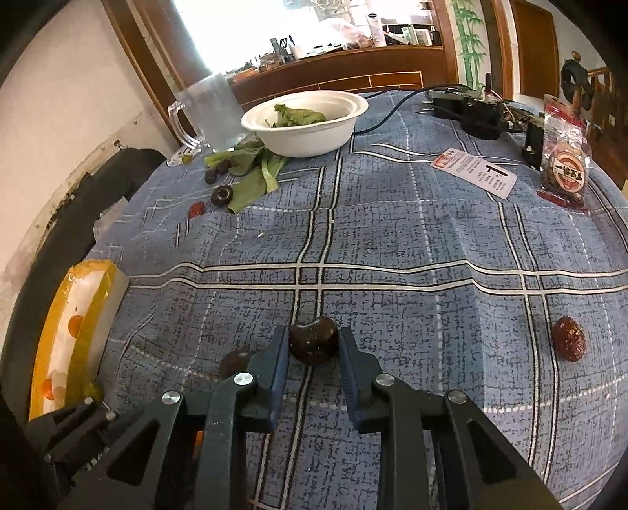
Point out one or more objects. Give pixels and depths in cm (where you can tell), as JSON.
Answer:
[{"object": "blue checked tablecloth", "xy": [392, 235], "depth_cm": 16.3}, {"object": "red date", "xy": [568, 344]}, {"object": "dark round fruit", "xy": [313, 340], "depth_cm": 11.5}, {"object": "leaves", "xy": [251, 176], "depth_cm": 27.2}]

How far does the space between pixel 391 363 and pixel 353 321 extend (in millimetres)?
33

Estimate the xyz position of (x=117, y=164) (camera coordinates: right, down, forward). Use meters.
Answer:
(-0.999, -0.552, 0.857)

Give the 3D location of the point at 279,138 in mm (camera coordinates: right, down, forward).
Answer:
(-33, -140, 226)

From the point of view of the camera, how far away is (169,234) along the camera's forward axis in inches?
9.82

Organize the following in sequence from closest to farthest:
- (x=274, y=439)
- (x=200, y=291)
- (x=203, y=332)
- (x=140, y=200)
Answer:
(x=274, y=439) < (x=203, y=332) < (x=200, y=291) < (x=140, y=200)

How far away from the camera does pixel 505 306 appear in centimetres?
10.7

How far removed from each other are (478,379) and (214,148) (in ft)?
1.461

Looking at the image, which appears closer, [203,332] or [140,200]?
[203,332]

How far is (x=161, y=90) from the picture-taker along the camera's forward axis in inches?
36.11

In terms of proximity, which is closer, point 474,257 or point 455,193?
point 474,257

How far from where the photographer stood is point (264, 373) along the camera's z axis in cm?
8.3

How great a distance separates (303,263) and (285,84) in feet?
3.161

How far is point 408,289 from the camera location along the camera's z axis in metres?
0.136

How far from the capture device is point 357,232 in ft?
0.569

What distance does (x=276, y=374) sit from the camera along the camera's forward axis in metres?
0.083

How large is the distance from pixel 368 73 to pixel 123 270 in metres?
0.953

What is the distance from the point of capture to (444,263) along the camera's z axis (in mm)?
136
